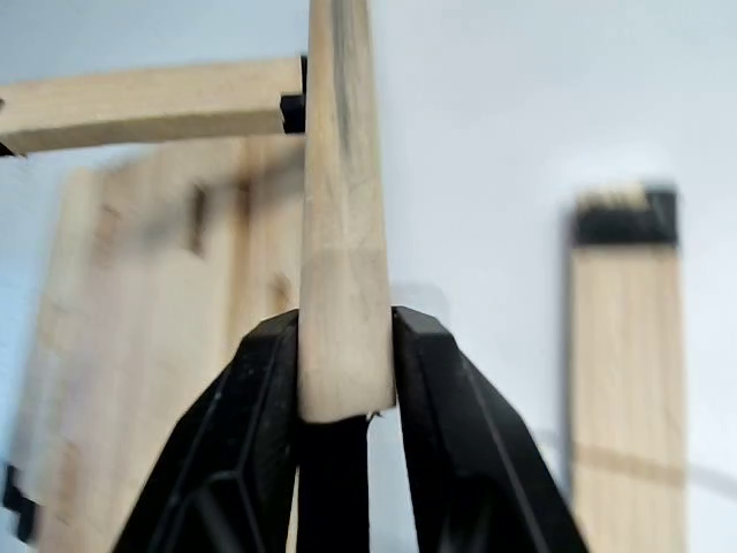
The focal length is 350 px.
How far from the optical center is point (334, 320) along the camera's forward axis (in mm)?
85

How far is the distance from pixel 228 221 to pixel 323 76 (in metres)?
0.076

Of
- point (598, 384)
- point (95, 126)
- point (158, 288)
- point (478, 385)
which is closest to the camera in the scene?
point (478, 385)

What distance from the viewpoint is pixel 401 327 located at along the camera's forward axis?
0.084 metres

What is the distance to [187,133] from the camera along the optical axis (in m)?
0.134

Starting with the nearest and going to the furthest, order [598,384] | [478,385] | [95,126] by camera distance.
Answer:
[478,385] → [598,384] → [95,126]

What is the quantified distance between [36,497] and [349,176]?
304 mm

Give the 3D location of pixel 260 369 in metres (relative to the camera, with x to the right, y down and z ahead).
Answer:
(-0.019, 0.014, 0.067)

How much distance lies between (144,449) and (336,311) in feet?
0.450

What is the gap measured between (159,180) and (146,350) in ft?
0.307

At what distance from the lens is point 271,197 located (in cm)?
15.2

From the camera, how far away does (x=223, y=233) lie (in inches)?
6.36

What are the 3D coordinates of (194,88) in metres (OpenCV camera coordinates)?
(-0.061, -0.076, 0.128)

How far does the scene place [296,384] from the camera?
0.081 meters

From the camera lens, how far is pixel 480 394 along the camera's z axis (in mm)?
63

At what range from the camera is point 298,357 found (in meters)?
0.084

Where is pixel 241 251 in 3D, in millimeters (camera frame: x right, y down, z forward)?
(-53, -20, 155)

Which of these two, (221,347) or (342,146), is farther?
(221,347)

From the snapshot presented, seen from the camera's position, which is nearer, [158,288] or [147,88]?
[147,88]

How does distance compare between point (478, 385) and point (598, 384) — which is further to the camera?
point (598, 384)

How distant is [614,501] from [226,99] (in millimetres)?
172

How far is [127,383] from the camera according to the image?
177 mm

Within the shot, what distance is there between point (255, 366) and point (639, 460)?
0.096m
